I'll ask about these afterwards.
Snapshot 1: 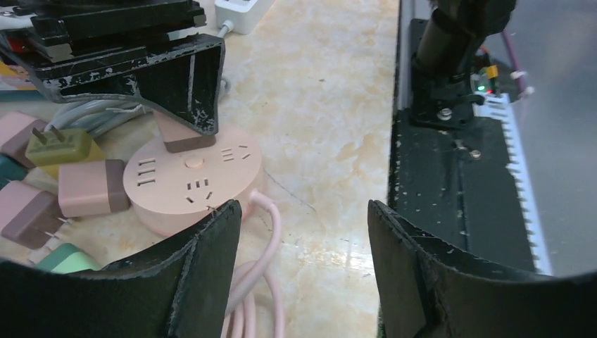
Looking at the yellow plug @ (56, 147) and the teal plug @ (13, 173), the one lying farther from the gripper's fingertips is the teal plug.
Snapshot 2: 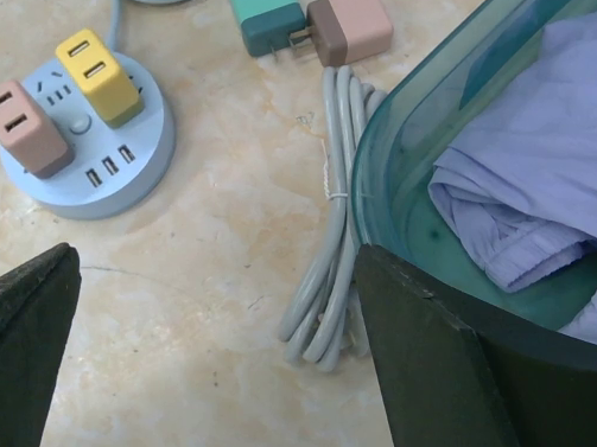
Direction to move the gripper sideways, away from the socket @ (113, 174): right.
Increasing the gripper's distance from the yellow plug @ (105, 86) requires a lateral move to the right.
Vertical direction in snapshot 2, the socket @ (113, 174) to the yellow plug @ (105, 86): up.
